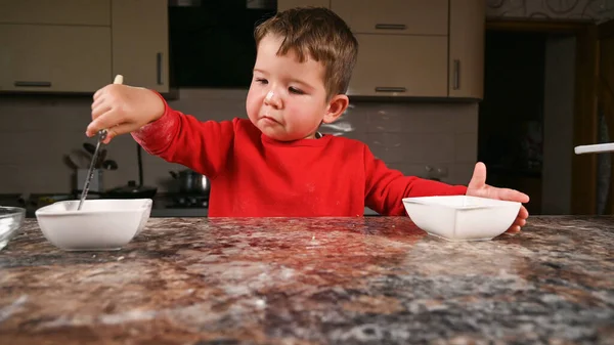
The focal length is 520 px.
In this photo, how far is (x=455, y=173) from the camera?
3.32 meters

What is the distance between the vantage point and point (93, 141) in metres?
3.07

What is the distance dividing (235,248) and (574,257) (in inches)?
15.4

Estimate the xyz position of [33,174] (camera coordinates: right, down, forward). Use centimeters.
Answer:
(-160, 1, 303)

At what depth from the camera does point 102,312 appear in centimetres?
38

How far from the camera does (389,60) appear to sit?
2930 millimetres

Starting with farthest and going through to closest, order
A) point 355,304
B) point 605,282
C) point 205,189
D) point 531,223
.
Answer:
point 205,189
point 531,223
point 605,282
point 355,304

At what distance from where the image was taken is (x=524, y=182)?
168 inches

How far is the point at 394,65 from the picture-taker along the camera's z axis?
293 cm

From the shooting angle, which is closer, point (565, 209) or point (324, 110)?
point (324, 110)

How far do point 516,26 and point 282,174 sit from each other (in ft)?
8.99

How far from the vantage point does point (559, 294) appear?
1.43ft

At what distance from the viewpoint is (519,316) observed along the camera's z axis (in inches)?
14.6

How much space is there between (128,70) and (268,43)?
186 cm

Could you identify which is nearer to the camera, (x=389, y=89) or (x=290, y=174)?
(x=290, y=174)

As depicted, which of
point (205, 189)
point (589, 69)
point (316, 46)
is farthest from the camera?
point (589, 69)

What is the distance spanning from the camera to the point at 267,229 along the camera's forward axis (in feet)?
2.54

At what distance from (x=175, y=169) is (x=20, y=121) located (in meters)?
0.92

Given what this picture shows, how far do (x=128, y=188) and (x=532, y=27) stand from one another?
2712 millimetres

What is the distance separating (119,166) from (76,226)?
103 inches

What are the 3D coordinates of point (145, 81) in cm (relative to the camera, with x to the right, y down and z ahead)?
(-86, -49, 277)

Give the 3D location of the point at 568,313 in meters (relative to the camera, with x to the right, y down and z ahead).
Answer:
(0.19, 0.10, 0.38)

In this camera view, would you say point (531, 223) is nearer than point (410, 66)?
Yes
